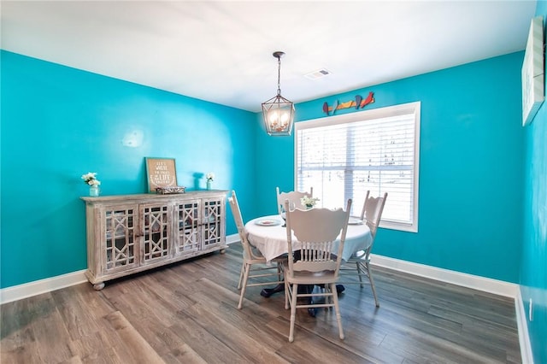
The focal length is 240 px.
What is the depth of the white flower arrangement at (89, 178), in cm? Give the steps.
Opposite edges: (81, 175), (100, 184)
Actual size ~ 24.1 cm
Apparent size = sqrt((100 - 81)**2 + (184 - 175)**2) = 21 px
Distance = focal length * actual size / apparent size = 240 * 24.1 / 21 = 275.4 cm
